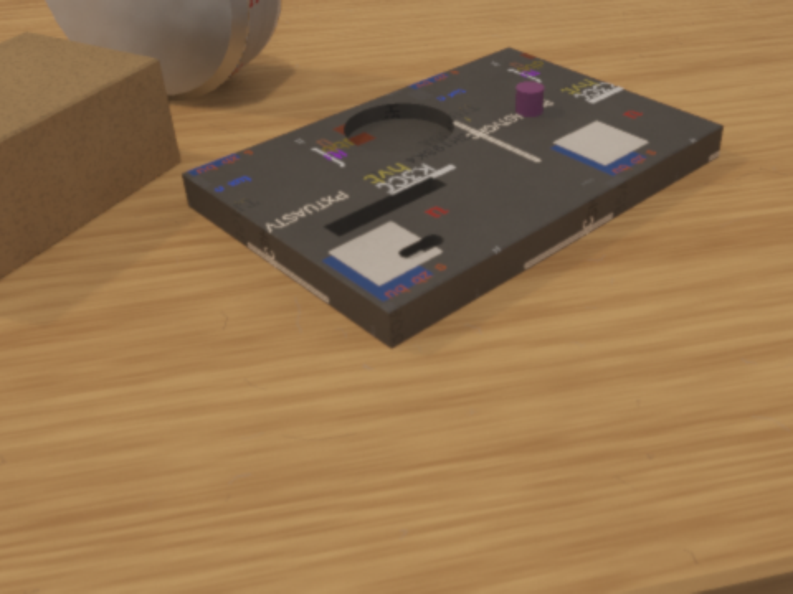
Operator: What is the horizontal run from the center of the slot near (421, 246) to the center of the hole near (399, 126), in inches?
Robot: About 2.9 inches.
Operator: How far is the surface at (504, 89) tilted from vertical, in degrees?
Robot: About 90 degrees.
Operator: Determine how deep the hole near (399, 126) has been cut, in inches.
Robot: About 0.2 inches.
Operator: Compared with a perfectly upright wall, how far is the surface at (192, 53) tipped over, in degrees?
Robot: About 0 degrees.
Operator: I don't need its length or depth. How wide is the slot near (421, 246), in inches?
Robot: About 0.2 inches.
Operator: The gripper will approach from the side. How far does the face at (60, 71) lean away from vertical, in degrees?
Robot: About 90 degrees.
